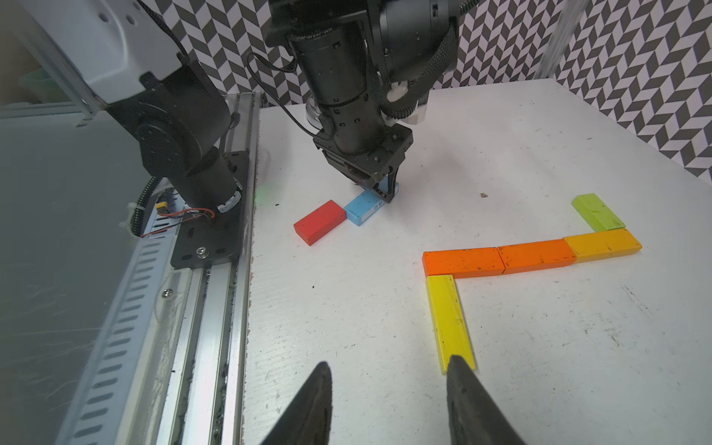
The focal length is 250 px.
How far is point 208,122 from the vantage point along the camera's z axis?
259mm

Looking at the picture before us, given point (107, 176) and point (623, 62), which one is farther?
point (623, 62)

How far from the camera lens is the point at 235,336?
24.0cm

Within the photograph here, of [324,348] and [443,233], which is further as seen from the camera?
[443,233]

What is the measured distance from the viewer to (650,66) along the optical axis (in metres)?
0.440

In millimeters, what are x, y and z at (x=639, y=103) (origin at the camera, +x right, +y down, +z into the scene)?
(502, -221, 463)

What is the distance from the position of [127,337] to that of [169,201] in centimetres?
16.4

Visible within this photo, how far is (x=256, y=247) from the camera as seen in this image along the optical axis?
0.304 metres

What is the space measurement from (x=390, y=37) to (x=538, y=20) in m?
0.622

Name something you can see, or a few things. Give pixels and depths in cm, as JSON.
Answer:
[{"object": "yellow block", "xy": [449, 319], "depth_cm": 24.3}, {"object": "blue block", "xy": [362, 208], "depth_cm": 33.4}, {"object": "red block", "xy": [319, 227], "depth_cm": 31.1}]

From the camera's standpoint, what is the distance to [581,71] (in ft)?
1.856

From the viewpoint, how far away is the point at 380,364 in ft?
0.749

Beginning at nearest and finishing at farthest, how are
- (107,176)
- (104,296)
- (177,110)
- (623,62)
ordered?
(177,110) < (104,296) < (107,176) < (623,62)

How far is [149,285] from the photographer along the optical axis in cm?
27.0

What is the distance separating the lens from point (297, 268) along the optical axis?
11.32 inches

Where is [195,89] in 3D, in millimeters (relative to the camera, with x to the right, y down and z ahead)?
(-172, -130, 247)

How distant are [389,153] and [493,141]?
29.6 cm

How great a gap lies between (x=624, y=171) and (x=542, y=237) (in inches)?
9.31
